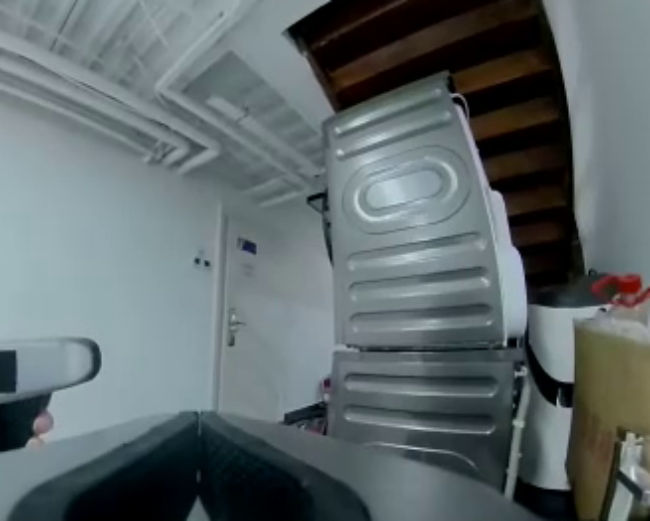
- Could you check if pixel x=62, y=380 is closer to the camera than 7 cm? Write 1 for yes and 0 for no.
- 0
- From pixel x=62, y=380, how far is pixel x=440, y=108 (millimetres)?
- roughly 1094 mm
